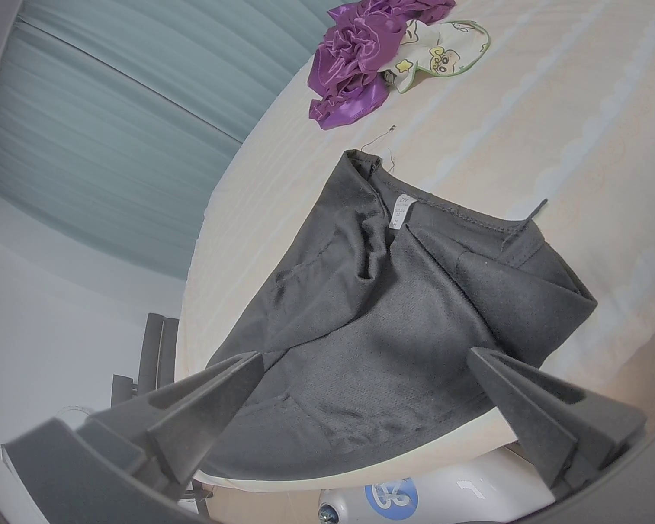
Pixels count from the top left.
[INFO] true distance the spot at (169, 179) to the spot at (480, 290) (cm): 205.6
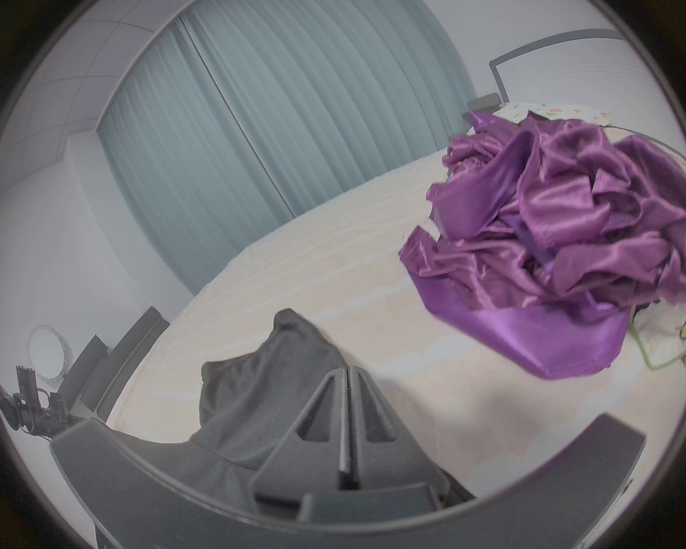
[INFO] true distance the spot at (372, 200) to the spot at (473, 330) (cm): 47.8
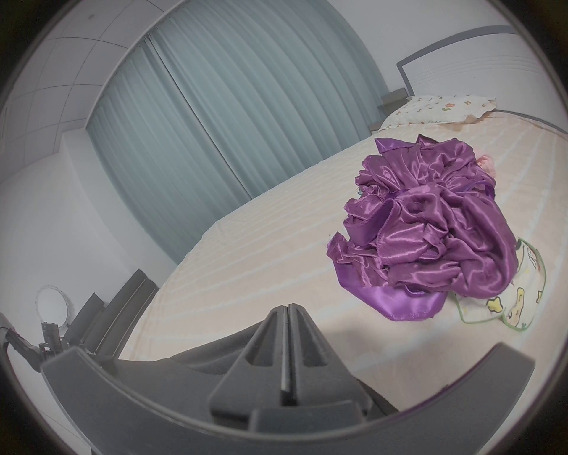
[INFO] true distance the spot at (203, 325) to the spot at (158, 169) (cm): 184.0
